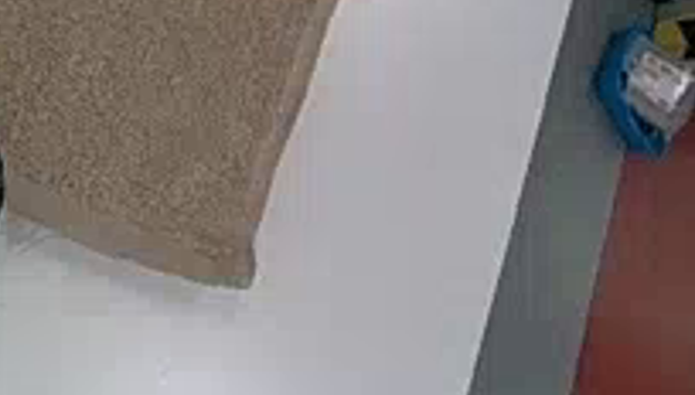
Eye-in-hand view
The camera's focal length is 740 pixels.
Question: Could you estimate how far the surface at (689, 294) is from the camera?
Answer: Looks like 2.468 m.

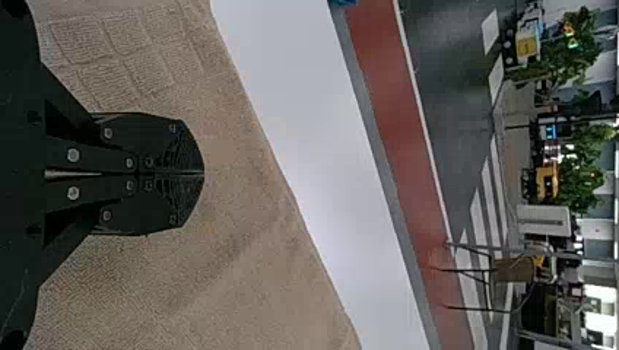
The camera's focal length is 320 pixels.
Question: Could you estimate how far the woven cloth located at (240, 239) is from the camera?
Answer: Looks like 0.280 m.

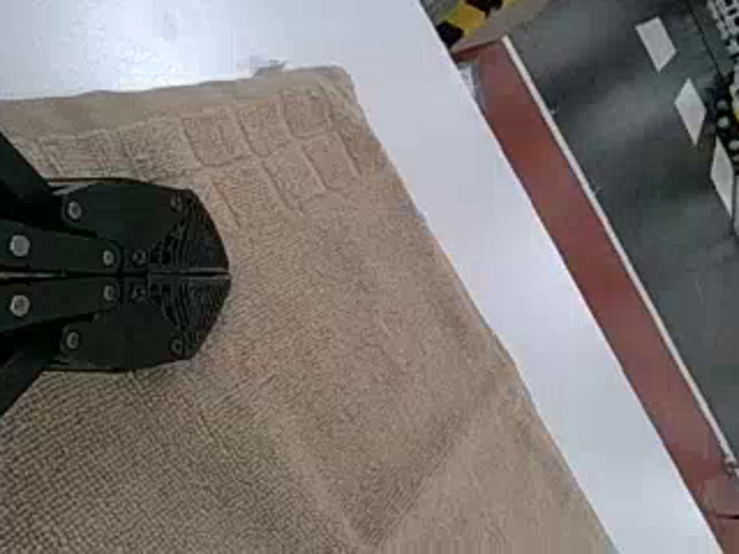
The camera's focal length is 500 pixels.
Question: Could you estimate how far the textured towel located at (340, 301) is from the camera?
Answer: Looks like 0.245 m.

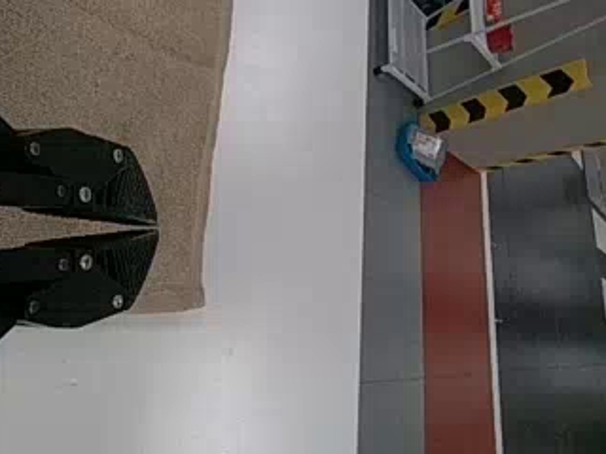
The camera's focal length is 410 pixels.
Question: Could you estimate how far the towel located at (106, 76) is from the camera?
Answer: Looks like 0.268 m.

